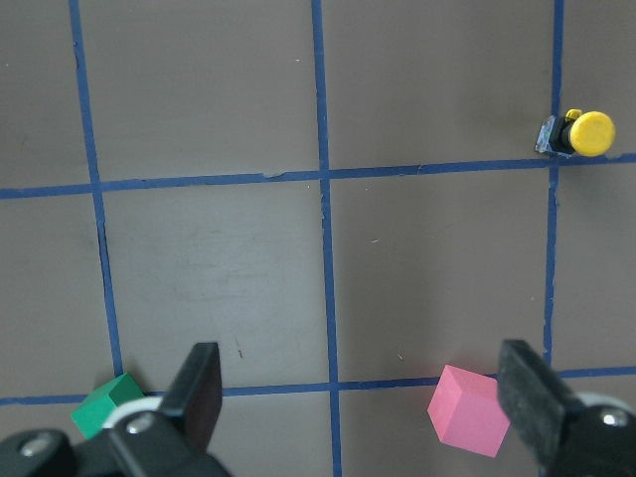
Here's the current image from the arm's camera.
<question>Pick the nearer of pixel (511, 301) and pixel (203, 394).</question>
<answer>pixel (203, 394)</answer>
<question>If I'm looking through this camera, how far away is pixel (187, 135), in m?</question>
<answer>around 0.475 m</answer>
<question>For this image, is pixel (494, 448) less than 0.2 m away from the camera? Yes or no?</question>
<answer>no</answer>
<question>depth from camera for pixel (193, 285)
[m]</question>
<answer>around 0.501 m</answer>
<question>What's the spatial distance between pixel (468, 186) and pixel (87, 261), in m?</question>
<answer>around 0.411 m</answer>
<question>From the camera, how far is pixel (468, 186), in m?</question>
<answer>around 0.485 m</answer>
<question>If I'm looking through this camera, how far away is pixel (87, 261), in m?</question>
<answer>around 0.495 m</answer>
